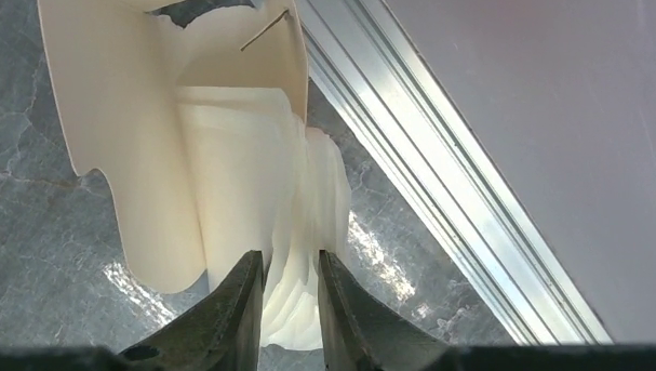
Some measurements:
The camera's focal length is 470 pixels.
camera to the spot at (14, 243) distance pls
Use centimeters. 23.1
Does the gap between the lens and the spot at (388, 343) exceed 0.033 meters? yes
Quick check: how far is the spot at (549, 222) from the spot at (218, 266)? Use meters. 0.190
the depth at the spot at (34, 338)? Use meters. 0.242
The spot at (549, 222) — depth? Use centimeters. 27.7
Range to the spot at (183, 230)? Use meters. 0.208
